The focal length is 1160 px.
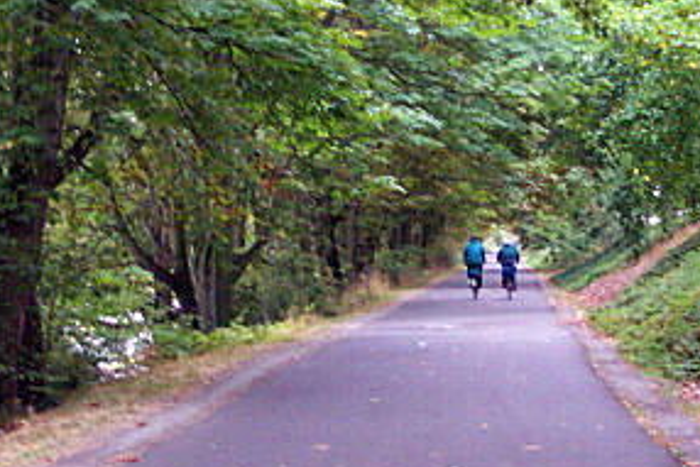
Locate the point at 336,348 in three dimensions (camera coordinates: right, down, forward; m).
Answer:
(-0.21, 1.87, 18.91)

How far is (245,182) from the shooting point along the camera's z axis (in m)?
13.6

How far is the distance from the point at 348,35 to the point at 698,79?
12.6m

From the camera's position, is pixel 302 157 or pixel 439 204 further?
pixel 439 204

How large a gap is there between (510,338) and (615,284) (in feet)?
39.5

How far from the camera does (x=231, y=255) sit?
2606 cm

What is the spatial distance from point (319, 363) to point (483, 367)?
2.54 metres

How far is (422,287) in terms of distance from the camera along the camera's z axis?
4491cm

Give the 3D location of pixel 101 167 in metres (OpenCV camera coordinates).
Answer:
(-2.94, -0.78, 13.98)

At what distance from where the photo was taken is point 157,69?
37.6 feet

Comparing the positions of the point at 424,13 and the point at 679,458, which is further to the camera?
the point at 424,13

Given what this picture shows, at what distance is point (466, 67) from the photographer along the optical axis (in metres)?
19.1

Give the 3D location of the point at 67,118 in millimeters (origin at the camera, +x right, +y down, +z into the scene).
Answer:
(-3545, -1447, 14855)

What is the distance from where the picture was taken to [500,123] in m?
20.3

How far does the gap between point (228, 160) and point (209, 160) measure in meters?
0.45

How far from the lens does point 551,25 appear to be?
69.3 feet

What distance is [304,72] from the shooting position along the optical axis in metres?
11.8

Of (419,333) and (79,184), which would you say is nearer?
(79,184)

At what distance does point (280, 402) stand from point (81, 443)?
287cm

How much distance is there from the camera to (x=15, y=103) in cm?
1133

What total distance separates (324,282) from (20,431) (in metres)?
16.9

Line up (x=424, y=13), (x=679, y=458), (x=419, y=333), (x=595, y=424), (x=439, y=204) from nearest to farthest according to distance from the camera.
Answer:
(x=679, y=458) → (x=595, y=424) → (x=424, y=13) → (x=419, y=333) → (x=439, y=204)

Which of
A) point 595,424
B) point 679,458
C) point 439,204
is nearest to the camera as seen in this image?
point 679,458
